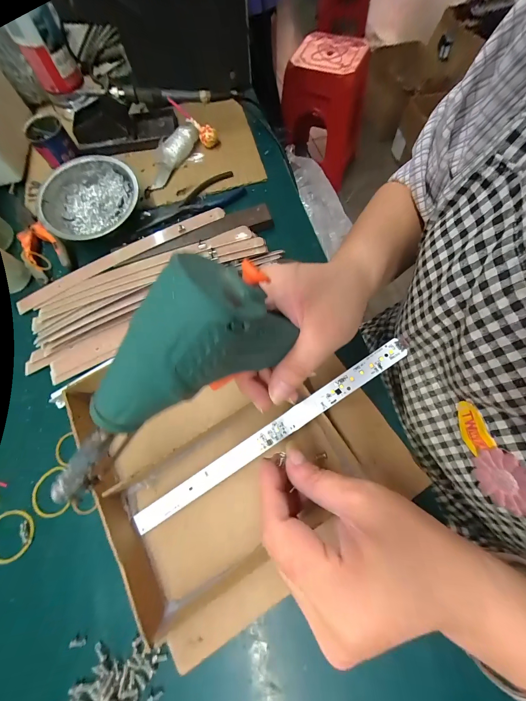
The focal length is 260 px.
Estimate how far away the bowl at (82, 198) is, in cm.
34.0
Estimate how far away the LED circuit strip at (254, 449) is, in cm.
23.1
